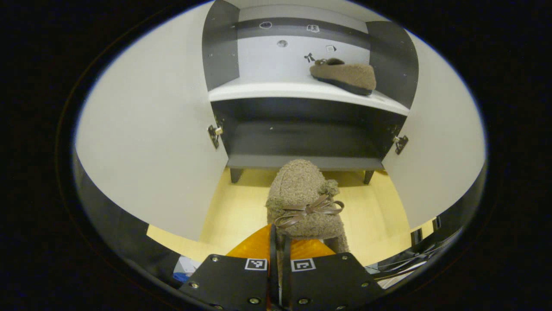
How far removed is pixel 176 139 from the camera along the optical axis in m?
0.10

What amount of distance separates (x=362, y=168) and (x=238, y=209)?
25.6cm

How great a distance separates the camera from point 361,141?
25.3 centimetres

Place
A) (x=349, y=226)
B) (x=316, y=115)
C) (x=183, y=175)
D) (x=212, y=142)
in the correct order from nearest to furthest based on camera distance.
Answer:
(x=183, y=175)
(x=212, y=142)
(x=349, y=226)
(x=316, y=115)

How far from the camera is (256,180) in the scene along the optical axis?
0.32 m

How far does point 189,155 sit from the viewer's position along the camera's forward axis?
116 millimetres

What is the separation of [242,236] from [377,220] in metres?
0.30

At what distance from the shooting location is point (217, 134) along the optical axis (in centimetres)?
16.5

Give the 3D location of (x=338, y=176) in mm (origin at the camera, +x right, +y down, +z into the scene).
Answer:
(159, 58, 324)

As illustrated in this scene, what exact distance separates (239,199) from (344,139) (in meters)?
0.27

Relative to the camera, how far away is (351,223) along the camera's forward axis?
225 mm

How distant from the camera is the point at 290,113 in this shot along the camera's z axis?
33.3cm

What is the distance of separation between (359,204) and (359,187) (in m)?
0.06

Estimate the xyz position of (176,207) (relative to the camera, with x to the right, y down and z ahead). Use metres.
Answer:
(-0.091, 0.053, 0.093)

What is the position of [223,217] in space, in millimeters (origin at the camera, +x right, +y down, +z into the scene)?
(-110, 144, 246)

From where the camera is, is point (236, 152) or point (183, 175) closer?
point (183, 175)

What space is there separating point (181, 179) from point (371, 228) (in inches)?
13.67

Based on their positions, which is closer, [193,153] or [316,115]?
[193,153]

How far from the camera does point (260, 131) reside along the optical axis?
0.27m

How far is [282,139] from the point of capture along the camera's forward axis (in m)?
0.25

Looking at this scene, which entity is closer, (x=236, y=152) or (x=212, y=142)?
(x=212, y=142)

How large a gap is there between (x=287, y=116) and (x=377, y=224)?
37.0cm

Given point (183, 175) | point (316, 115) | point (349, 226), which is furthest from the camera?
point (316, 115)
